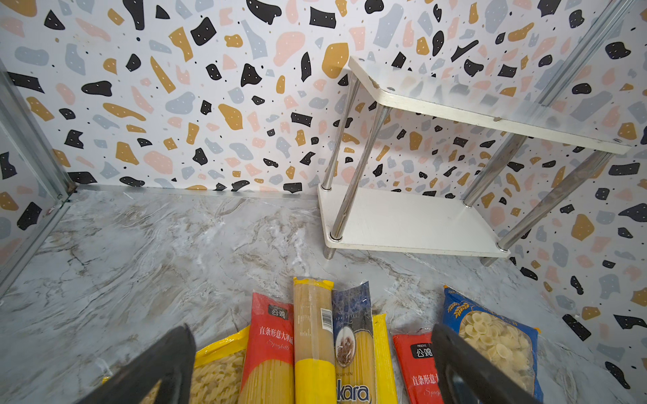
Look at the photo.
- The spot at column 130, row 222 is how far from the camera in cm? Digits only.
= 47.9
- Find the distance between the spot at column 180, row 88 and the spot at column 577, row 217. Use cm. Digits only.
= 99.7
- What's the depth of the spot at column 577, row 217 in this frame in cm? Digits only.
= 59.4
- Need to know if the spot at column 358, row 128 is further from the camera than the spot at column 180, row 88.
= yes
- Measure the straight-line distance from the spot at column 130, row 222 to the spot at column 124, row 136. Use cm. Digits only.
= 17.3
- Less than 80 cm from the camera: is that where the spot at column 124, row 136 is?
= yes
